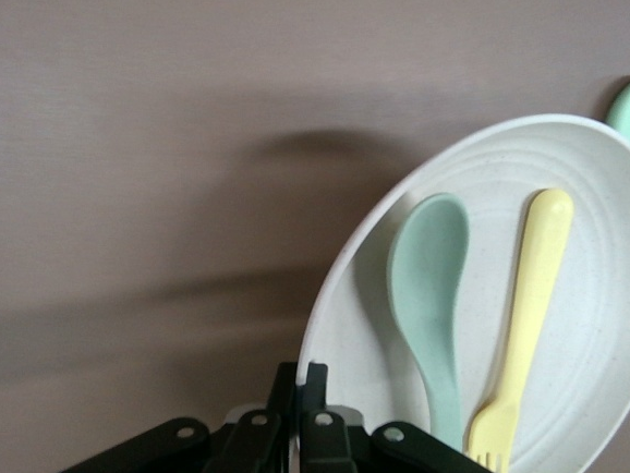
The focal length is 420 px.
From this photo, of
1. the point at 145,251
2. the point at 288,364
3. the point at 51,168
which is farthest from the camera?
the point at 145,251

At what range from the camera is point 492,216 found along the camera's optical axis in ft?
0.60

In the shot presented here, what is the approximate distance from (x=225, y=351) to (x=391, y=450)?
15.0cm

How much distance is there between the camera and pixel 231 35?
199 millimetres

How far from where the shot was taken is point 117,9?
18.3cm

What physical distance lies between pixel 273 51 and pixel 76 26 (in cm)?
8.3

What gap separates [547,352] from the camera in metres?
0.22

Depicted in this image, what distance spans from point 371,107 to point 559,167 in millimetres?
98

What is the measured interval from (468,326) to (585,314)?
0.08 m

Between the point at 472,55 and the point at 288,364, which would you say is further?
the point at 472,55

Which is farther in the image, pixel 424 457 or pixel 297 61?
pixel 297 61

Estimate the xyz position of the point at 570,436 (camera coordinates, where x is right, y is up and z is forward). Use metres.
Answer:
(0.135, -0.106, 0.215)

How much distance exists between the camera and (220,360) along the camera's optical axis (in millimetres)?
236

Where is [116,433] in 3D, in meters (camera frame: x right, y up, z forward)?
(-0.107, -0.106, 0.227)

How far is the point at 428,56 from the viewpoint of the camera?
0.757 feet

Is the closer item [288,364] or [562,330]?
[288,364]

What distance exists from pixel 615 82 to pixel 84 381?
1.213ft

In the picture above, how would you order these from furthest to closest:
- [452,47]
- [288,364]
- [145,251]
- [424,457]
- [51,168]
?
[452,47]
[145,251]
[51,168]
[288,364]
[424,457]

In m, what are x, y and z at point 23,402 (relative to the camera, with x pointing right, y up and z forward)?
(-0.143, -0.082, 0.209)

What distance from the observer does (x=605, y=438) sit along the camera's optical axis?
0.689 feet

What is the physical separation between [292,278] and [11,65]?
6.20 inches

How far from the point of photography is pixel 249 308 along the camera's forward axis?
0.23 meters

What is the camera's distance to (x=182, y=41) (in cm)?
19.3
